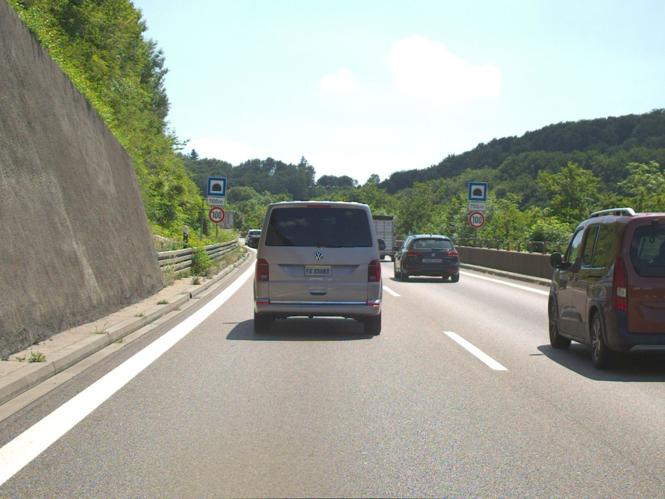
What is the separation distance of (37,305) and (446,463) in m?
8.70

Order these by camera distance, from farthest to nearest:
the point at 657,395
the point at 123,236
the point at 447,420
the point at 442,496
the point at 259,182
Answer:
the point at 259,182 > the point at 123,236 > the point at 657,395 > the point at 447,420 > the point at 442,496

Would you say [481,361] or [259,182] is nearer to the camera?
[481,361]

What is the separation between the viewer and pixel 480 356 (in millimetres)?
17365

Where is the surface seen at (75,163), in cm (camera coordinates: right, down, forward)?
(-400, -133, 2212)

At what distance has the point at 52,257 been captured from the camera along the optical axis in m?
18.7

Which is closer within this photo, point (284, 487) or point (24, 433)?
point (284, 487)

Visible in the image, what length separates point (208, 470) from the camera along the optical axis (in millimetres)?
9041

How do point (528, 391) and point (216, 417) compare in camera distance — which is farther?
point (528, 391)

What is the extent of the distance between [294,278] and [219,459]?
33.7ft

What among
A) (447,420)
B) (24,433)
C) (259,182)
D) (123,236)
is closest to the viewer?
(24,433)

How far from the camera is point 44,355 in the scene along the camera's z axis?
14.9 meters

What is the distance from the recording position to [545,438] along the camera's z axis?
10671 millimetres

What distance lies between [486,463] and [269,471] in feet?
4.84

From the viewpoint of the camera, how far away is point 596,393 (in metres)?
13.7

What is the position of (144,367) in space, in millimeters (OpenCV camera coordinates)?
(-2023, 1263, 15281)

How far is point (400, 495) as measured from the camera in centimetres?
820

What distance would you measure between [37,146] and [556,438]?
35.3ft

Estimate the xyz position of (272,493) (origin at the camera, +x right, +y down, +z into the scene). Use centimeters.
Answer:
(-34, 139, 820)

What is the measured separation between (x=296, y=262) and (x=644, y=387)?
6465mm

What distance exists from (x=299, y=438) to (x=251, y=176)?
5389 cm

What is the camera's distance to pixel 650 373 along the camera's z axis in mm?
15744

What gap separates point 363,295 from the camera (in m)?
19.5
